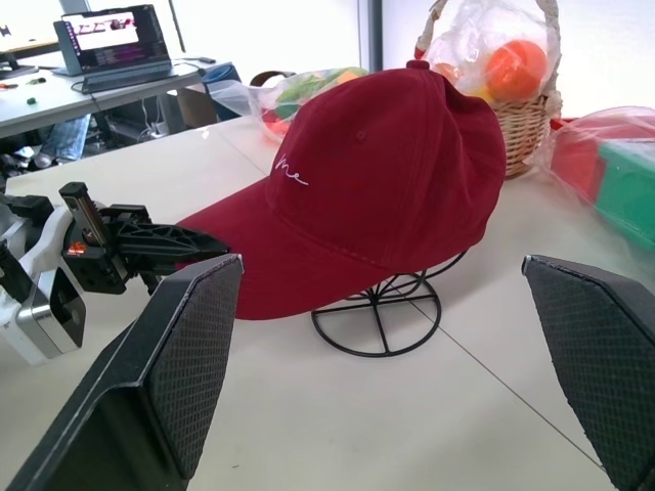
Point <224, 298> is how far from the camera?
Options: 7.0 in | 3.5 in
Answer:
3.5 in
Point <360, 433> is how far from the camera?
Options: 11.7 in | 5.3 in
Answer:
11.7 in
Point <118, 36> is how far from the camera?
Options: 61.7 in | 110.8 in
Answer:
61.7 in
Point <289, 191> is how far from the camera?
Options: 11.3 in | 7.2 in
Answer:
11.3 in
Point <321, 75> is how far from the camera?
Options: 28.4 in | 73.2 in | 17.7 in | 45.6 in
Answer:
28.4 in
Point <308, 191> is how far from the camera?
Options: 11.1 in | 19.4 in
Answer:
11.1 in
